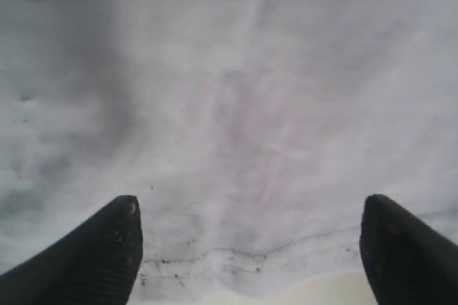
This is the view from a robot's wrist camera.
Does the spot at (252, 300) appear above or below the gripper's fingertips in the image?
below
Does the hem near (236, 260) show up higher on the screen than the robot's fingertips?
no
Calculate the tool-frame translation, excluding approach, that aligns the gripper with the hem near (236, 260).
0.007 metres left and 0.041 metres down
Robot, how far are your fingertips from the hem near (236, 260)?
~0.053 metres
